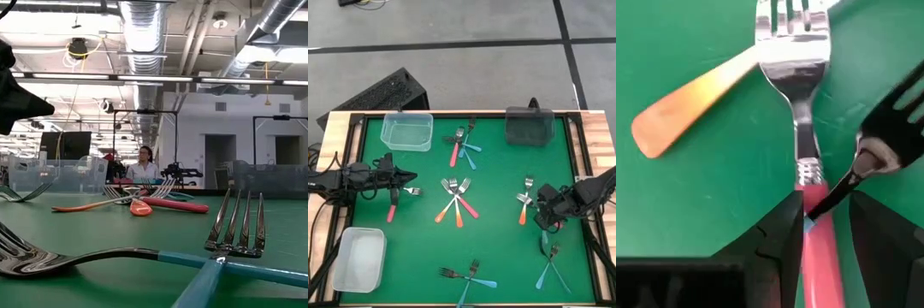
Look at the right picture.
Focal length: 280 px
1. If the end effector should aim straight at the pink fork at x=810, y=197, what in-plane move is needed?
Left 0.7 cm, then up 0.0 cm
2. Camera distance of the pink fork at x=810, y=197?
11.3 cm
